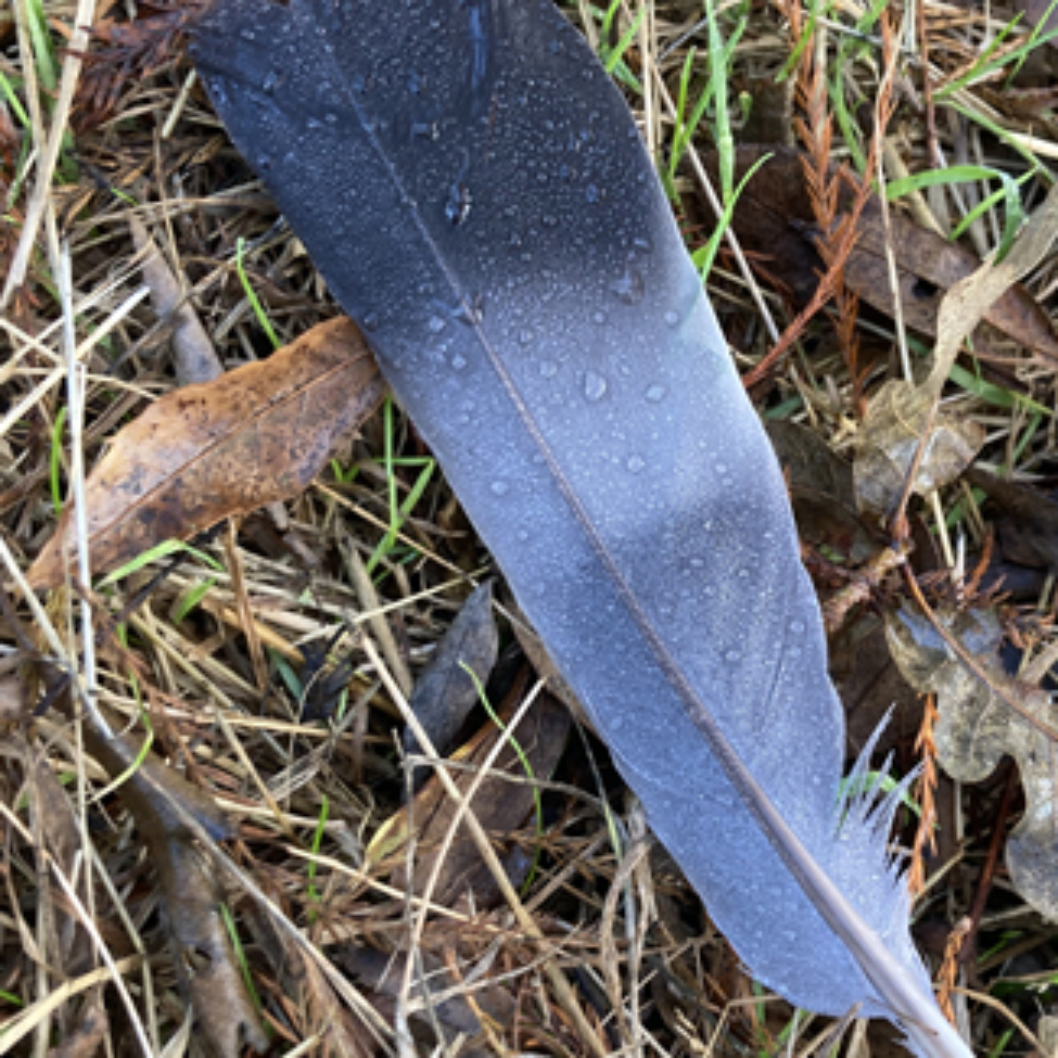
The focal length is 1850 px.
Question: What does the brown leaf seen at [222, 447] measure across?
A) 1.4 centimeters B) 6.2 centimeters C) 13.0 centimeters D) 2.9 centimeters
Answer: A) 1.4 centimeters

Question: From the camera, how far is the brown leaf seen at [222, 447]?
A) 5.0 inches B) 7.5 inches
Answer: B) 7.5 inches

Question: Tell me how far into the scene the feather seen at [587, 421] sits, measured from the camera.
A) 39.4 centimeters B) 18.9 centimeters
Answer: B) 18.9 centimeters

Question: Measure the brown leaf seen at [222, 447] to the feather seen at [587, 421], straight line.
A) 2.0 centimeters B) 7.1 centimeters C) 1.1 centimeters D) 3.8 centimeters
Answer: D) 3.8 centimeters

